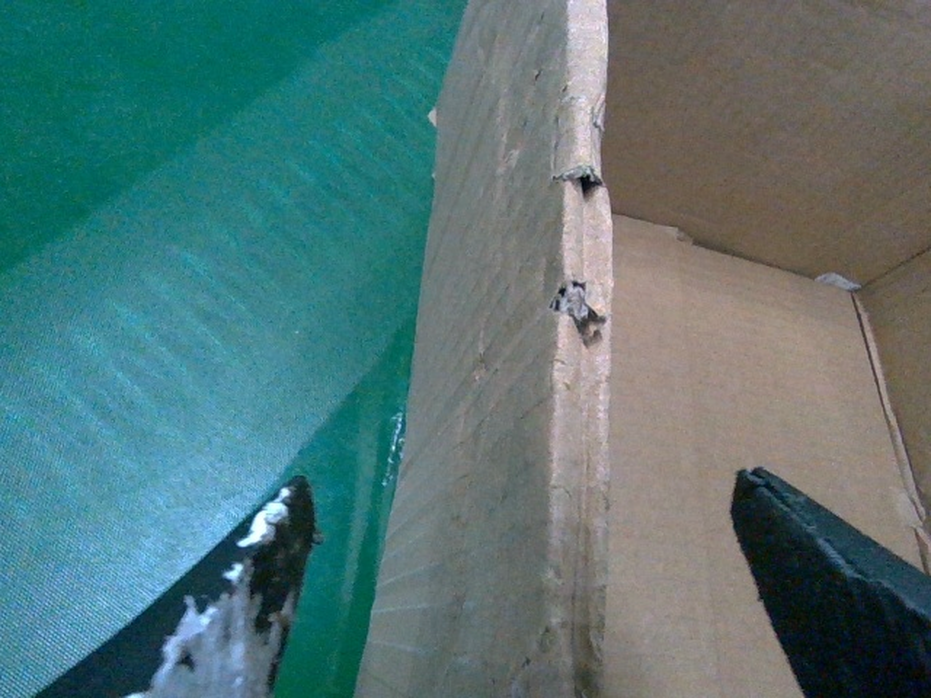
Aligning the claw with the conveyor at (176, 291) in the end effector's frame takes 15 centimetres to the left and 4 centimetres down.
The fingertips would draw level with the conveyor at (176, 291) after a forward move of 17 centimetres.
